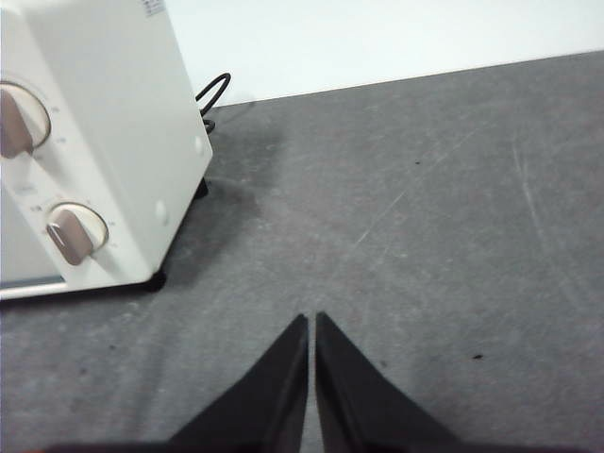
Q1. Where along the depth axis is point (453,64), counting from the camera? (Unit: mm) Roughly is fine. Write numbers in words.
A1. six hundred thirty-nine millimetres

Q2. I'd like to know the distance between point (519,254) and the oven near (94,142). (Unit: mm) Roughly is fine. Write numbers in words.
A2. two hundred eighty-one millimetres

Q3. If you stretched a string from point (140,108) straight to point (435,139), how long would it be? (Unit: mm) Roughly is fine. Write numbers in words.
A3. three hundred two millimetres

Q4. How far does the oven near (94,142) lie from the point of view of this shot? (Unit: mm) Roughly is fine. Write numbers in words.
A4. two hundred forty-seven millimetres

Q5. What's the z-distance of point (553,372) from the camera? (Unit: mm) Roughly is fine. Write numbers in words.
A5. two hundred nineteen millimetres

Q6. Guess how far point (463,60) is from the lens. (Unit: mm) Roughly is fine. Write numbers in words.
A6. six hundred thirty-five millimetres

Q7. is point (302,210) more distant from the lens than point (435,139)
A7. no

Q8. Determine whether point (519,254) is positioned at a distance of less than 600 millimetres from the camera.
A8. yes

